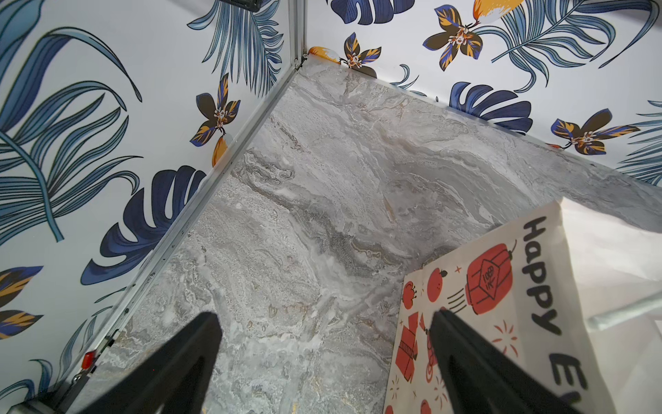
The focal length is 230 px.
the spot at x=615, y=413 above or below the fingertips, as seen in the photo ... below
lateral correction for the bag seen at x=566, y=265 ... right
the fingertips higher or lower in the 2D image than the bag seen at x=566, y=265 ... lower
